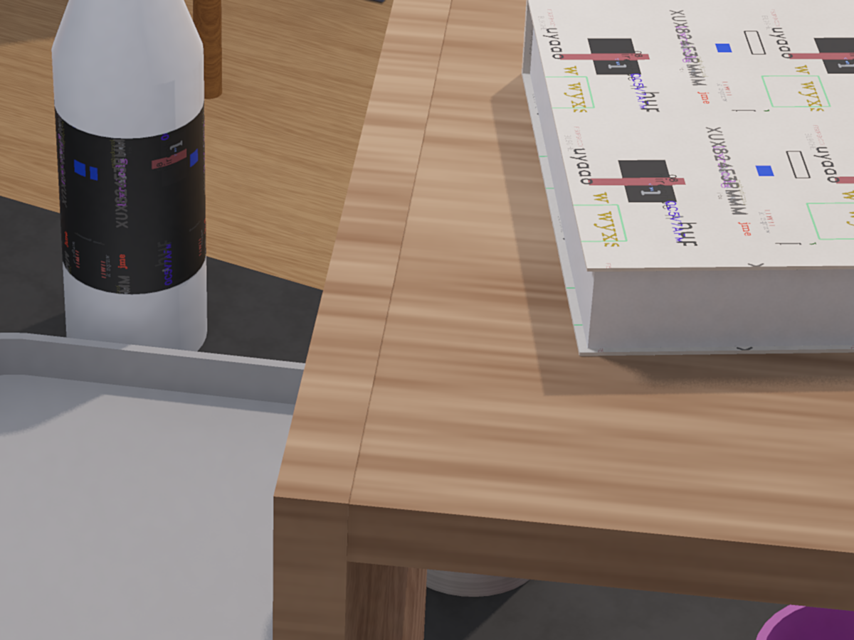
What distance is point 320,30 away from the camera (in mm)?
2697

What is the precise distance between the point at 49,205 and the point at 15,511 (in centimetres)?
142.6

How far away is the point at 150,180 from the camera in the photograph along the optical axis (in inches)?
40.74

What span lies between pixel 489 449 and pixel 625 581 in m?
0.042

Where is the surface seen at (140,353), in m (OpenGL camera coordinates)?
(-0.118, -0.014, -1.065)

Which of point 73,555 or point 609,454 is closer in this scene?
point 609,454

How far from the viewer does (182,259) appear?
3.499 ft

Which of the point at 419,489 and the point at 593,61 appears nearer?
the point at 419,489

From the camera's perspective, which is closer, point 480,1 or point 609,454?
point 609,454

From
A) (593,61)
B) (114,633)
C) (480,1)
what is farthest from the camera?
(114,633)

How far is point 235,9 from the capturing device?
2.727 meters

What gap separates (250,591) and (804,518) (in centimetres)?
45.4

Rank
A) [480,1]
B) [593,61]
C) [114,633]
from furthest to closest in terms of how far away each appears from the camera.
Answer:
[114,633] > [480,1] > [593,61]

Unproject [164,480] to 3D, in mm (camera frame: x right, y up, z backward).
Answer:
(-104, -63, -1026)

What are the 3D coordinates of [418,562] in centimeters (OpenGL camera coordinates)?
(-0.2, -5.2, -55.5)

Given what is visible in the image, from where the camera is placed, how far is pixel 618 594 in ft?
3.233

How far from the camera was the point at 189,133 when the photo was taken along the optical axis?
1.036m

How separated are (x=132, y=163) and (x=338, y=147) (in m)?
1.486

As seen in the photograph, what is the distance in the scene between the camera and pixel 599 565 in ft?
1.804

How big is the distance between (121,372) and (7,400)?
0.048 m

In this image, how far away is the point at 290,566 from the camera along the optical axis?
55.8 centimetres

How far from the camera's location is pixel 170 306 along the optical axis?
1075 mm

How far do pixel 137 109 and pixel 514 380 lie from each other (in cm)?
46.0
